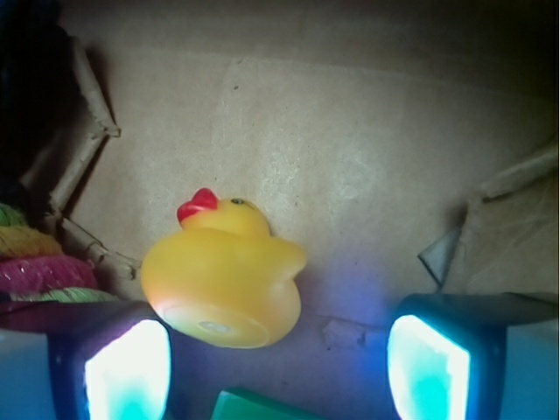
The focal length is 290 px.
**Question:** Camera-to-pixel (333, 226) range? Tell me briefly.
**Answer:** Depth: 6.1 cm.

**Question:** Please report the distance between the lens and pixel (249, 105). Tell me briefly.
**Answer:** Maybe 6.9 cm.

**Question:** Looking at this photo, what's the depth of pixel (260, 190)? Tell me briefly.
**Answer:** Roughly 6.5 cm.

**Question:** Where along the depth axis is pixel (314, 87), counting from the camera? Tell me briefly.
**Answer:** Roughly 6.5 cm.

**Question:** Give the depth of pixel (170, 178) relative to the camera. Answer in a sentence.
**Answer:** Its depth is about 7.1 cm.

